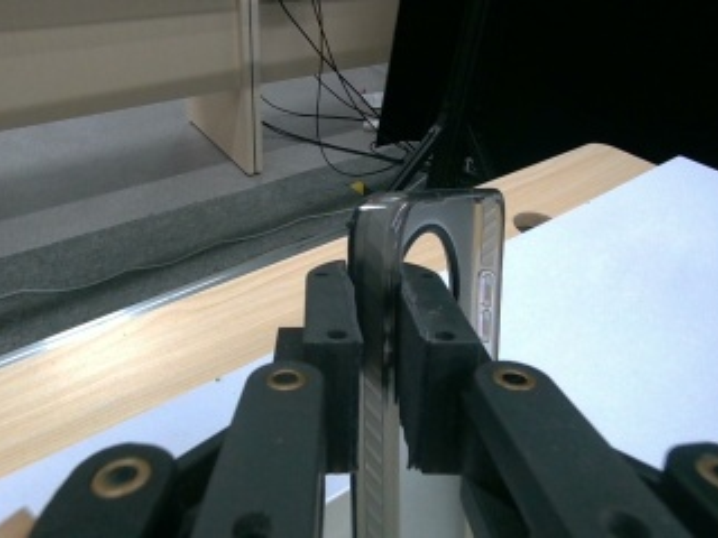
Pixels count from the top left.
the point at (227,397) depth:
11.2 inches
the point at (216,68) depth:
58.5 inches
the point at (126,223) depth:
59.6 inches
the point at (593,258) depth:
17.0 inches
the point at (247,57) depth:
59.1 inches
